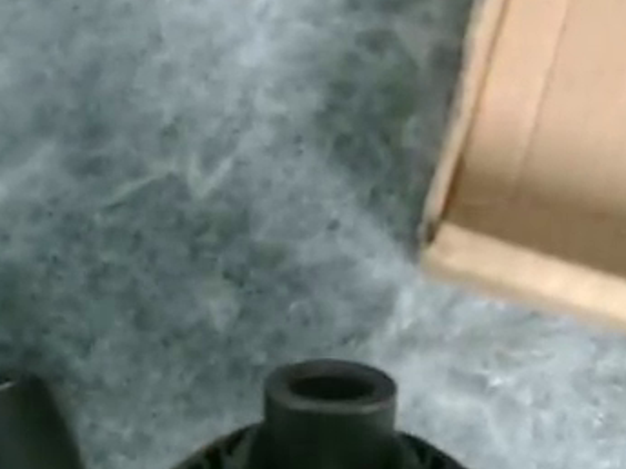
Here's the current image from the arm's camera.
Give me the range from the camera to point (15, 215). (in centimeters)
Answer: Depth: 16.1 centimeters.
Distance between point (19, 179) and point (443, 380) please
(in centimeters)
Answer: Close to 8.9 centimeters.
Let me know whether point (572, 77) is farther from the camera than 5.9 centimeters. Reply YES or NO.
Answer: YES
